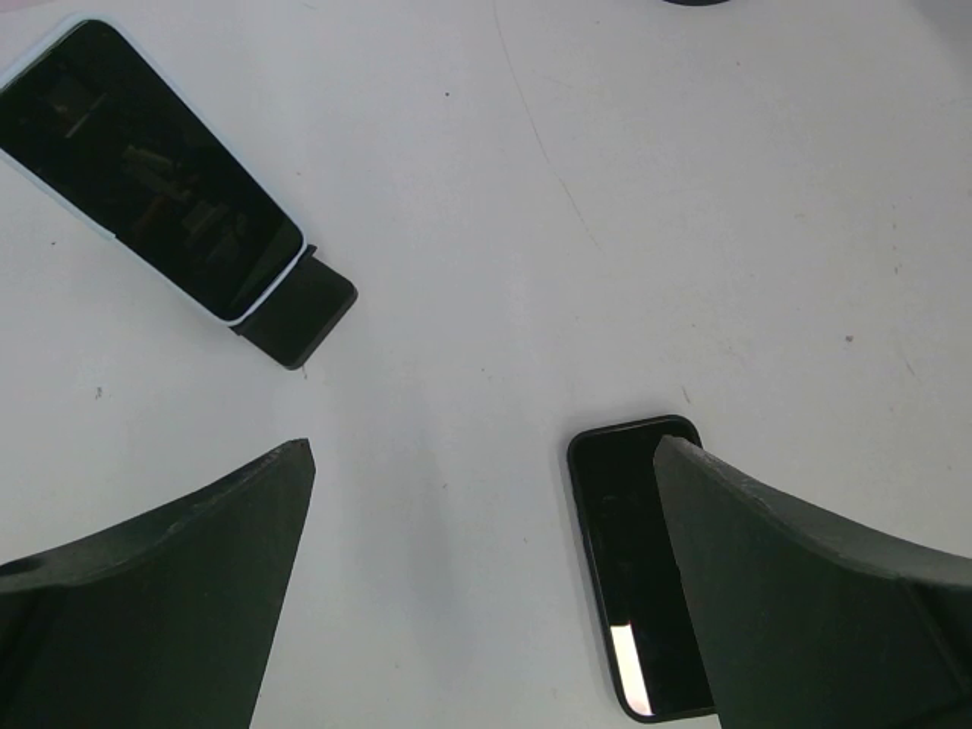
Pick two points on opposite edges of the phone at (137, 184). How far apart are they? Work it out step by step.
True size: about 7.0 cm
Edges: (97, 225), (201, 121)
Apparent size = sqrt((201 - 97)^2 + (225 - 121)^2) = 147 px
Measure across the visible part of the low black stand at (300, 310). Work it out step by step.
True size: about 6.8 cm
Edges: (264, 349), (336, 273)
Apparent size = sqrt((336 - 264)^2 + (349 - 273)^2) = 105 px
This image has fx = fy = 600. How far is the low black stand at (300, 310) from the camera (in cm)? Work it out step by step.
Depth = focal length * true size / apparent size = 600 * 6.8 / 105 = 38.9 cm
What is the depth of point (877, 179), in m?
0.39
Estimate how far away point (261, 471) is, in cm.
11.9
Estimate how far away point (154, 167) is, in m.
0.28
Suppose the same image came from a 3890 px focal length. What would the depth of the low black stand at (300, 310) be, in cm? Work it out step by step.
Depth = focal length * true size / apparent size = 3890 * 6.8 / 105 = 251.9 cm
